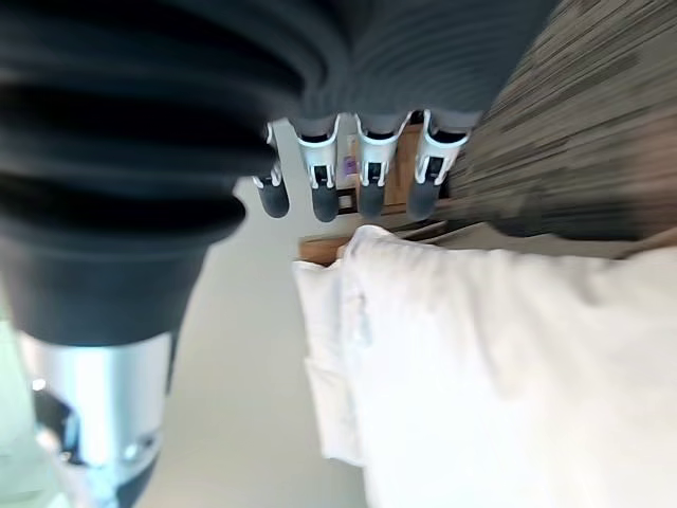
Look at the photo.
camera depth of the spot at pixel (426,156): 17.8cm
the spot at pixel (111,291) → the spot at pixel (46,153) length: 6.7cm
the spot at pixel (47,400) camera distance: 13.7cm
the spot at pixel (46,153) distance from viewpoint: 6.3cm
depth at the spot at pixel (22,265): 10.8cm
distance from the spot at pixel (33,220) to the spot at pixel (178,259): 4.1cm
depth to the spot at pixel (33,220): 9.6cm
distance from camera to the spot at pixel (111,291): 11.9cm
